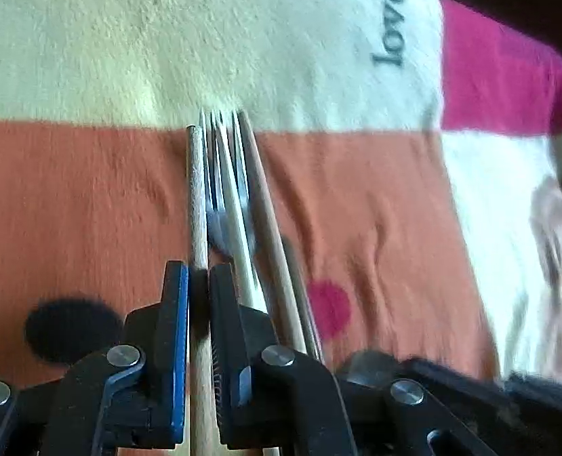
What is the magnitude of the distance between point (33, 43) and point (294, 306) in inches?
6.31

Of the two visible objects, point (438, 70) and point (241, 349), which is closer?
point (241, 349)

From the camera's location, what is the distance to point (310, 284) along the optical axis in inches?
7.29

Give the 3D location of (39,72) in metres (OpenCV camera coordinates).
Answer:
(-0.104, -0.067, 0.151)

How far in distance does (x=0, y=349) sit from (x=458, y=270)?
0.231 metres

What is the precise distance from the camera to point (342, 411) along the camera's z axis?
0.235 feet

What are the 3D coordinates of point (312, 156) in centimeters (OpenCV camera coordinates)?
(1.7, -3.6, 21.1)

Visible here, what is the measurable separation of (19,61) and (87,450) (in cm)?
16.4

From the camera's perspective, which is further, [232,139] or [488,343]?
[488,343]

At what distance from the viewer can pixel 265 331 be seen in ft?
0.319

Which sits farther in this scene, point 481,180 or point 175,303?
point 481,180

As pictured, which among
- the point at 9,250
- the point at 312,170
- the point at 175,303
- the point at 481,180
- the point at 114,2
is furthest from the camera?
the point at 481,180

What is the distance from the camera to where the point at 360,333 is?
18.7cm

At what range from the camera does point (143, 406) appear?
0.074m

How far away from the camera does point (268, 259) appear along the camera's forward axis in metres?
0.176

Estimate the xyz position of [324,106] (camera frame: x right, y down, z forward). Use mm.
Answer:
(25, -64, 218)

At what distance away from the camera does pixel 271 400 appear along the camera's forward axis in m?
0.081

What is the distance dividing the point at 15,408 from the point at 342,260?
15.7 cm

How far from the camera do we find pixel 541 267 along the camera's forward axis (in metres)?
0.272

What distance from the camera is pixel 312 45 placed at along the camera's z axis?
0.685ft

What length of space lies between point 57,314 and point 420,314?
169 mm

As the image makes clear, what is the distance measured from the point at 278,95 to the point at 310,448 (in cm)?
17.8

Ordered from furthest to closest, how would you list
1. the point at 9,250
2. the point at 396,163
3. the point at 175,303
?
the point at 396,163 → the point at 9,250 → the point at 175,303
